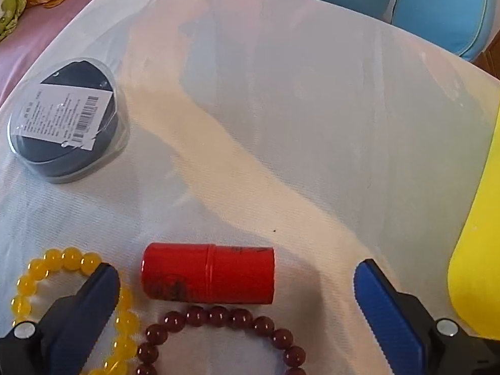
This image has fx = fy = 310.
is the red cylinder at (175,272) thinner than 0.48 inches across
No.
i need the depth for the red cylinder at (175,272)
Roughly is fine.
Around 5 inches.
